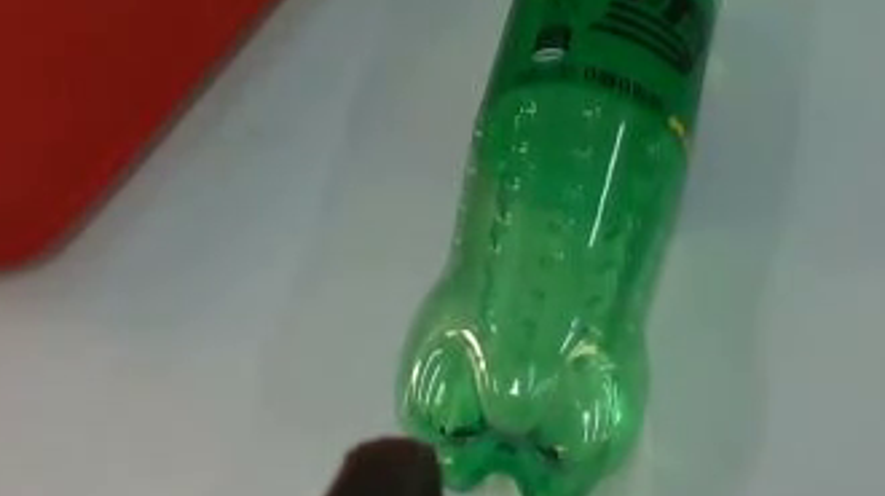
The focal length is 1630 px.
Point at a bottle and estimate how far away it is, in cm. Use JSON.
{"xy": [524, 357], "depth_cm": 40.1}
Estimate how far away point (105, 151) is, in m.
0.50
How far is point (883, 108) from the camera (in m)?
0.50
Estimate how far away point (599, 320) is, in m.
0.41
